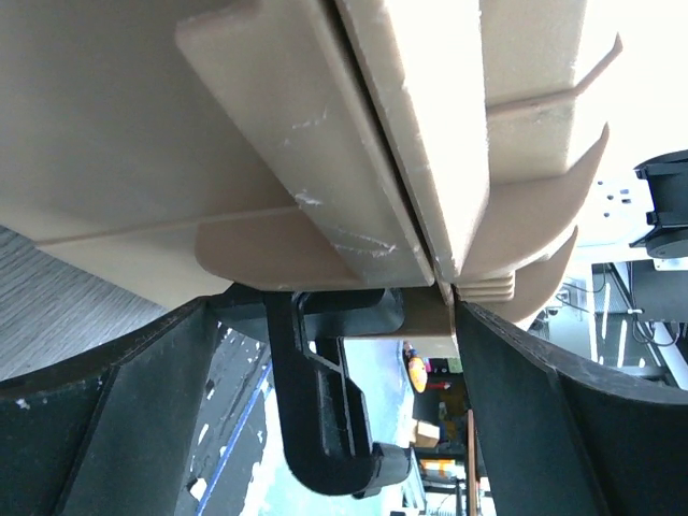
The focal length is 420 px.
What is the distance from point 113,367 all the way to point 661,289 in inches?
41.05

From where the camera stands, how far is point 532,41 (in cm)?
7.4

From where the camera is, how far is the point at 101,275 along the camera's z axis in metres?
0.195

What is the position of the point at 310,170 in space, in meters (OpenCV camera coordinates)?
(-0.006, -0.016, 0.073)

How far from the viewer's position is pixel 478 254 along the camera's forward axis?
4.12 inches

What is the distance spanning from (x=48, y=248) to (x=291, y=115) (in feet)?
0.549

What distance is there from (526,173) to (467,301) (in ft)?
0.164

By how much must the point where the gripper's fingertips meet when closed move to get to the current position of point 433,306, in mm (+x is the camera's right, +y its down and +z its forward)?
(34, 0, 1)

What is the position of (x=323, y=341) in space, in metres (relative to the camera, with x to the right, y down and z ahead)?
(-0.007, 0.028, 0.144)

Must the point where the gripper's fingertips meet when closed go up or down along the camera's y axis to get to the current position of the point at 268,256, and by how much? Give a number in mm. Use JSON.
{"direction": "up", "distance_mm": 18}

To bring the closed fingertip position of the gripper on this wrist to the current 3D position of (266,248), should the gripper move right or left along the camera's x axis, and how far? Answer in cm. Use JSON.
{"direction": "left", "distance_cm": 2.1}

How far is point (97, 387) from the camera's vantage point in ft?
0.241

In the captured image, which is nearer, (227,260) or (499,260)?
(499,260)

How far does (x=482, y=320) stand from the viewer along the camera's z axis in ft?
0.402

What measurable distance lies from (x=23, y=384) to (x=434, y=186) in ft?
0.256

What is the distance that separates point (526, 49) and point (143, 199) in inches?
4.29

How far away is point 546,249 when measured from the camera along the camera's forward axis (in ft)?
0.339

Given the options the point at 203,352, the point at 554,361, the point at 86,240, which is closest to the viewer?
the point at 554,361

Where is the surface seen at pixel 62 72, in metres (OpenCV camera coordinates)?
(-0.059, -0.039, 0.087)

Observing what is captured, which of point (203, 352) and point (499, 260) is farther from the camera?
point (203, 352)

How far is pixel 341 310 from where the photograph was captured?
0.414 ft

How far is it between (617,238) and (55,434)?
18.75 inches

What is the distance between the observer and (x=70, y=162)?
0.379 feet

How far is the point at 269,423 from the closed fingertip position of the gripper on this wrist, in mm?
239

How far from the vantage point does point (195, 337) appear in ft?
0.397

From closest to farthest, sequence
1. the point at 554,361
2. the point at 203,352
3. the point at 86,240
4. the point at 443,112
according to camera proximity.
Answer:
the point at 443,112 → the point at 554,361 → the point at 203,352 → the point at 86,240
